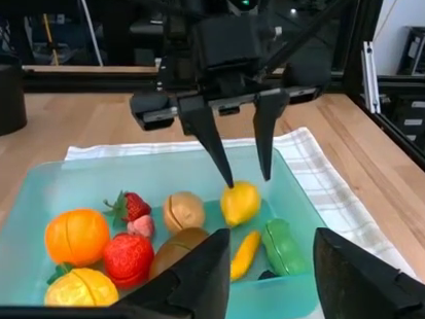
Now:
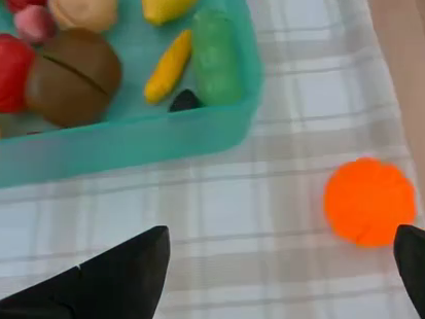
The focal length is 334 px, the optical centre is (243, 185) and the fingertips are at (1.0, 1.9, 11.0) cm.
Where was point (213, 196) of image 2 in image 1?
out of view
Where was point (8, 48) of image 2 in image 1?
[139, 240]
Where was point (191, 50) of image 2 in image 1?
[261, 244]
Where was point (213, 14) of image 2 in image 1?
[277, 219]
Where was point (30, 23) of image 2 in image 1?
[143, 226]
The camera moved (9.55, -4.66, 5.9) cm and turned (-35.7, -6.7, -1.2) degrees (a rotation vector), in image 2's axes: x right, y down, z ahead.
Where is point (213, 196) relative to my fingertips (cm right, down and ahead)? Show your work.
Match in image 1: out of view, so can't triangulate
Estimated depth ~ 21.9 cm
Right of the camera = (x - centre x) * depth / focal length = (213 - 243) * 21.9 / 334 = -2.0 cm
Down from the camera = (y - centre y) * depth / focal length = (196 - 185) * 21.9 / 334 = 0.7 cm
From the fingertips = (right, down, depth) - fingertips = (-2.0, 0.7, 21.9) - (1.0, 1.9, 11.0) = (-3.0, -1.2, 10.9) cm
Is that point where the fingertips would close? no
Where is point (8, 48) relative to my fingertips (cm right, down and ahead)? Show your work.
Match in image 1: (139, 240)
Lens distortion: small
With the camera's turn undone = (139, 240) rotated by (35.7, 6.7, 1.2) degrees = (175, 19)
Disparity in x = 175 - 8 = 167 px
Pixels from centre = 175 - 243 = -68 px
Depth = (focal length * move right - pixels from centre * move ahead) / disparity = (334 * 9.55 - (-68) * 5.9) / 167 = (3189.7 - (-401.2)) / 167 = 3590.9 / 167 = 21.5 cm
Right of the camera ~ -15.3 cm
Down from the camera ~ -8.9 cm
From the fingertips = (right, down, depth) - fingertips = (-15.3, -8.9, 21.5) - (1.0, 1.9, 11.0) = (-16.3, -10.8, 10.5) cm
Is that point where the fingertips would close? no
